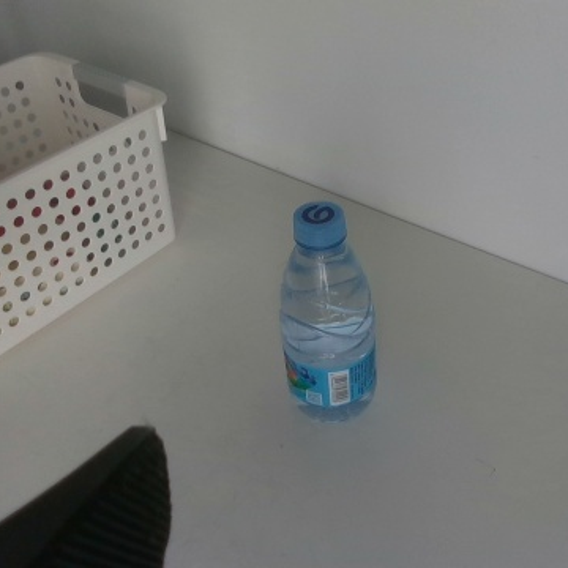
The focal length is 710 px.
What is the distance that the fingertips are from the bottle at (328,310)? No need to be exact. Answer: 13 in
